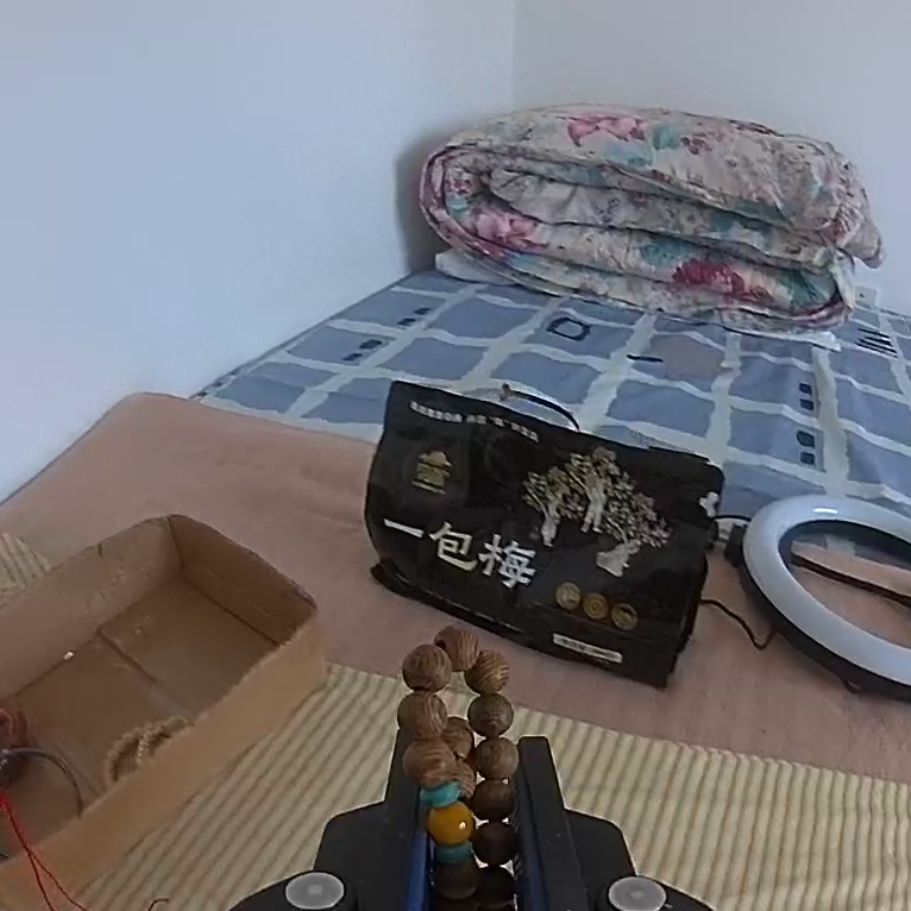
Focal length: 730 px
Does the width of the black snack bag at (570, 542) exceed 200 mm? no
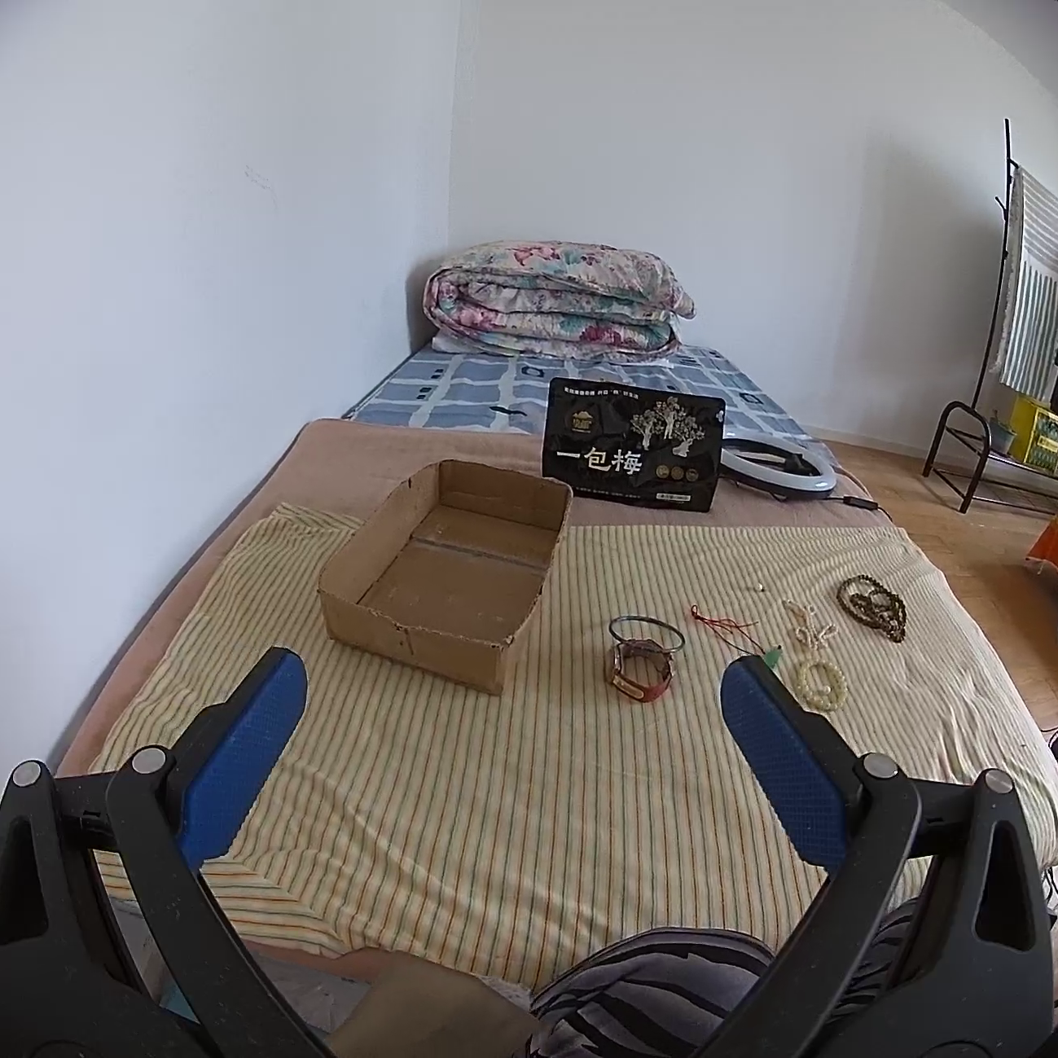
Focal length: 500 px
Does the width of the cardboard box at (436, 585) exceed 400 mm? no
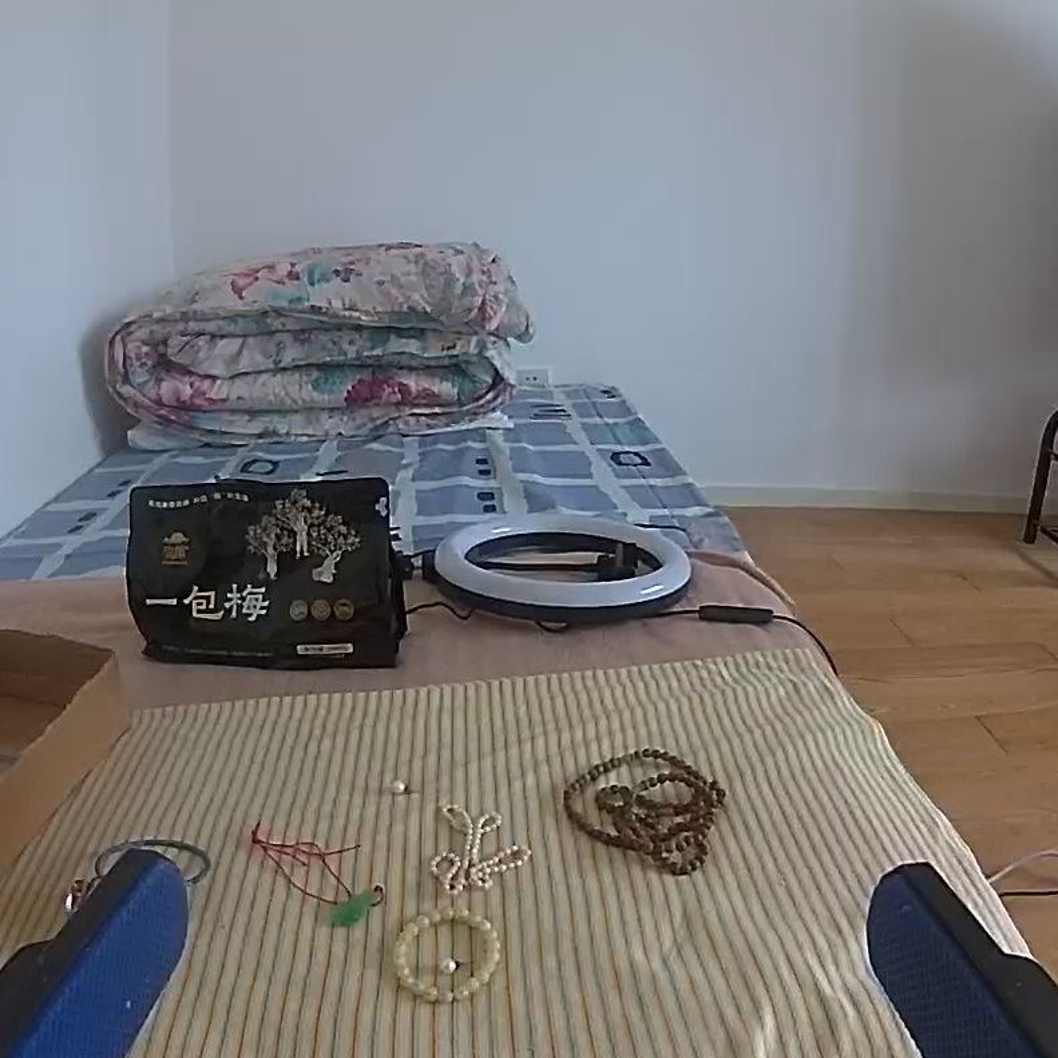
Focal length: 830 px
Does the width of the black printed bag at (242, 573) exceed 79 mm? yes
